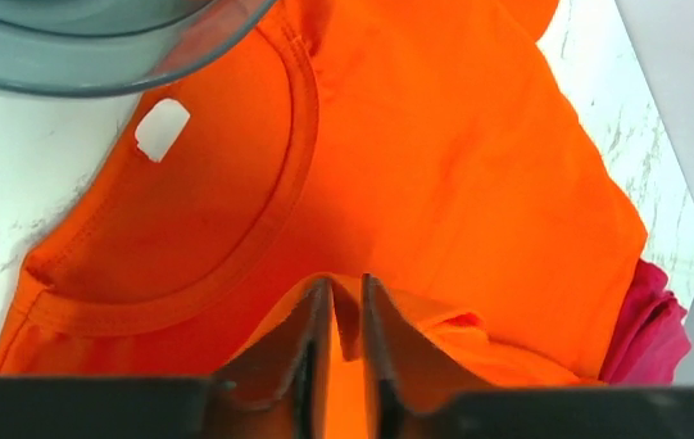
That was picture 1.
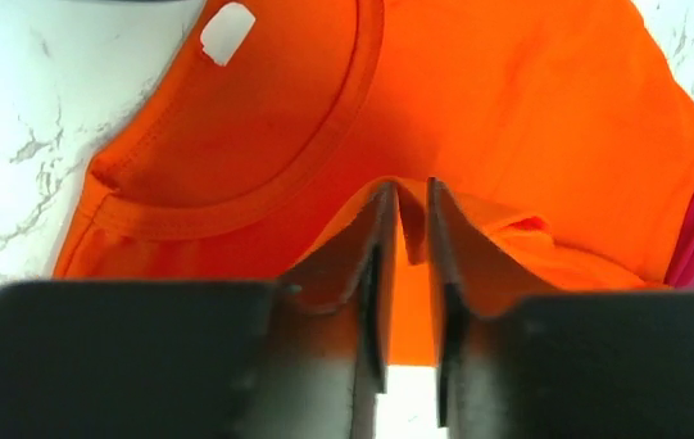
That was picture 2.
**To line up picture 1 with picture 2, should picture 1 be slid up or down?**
up

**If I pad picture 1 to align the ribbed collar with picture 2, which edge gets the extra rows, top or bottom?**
bottom

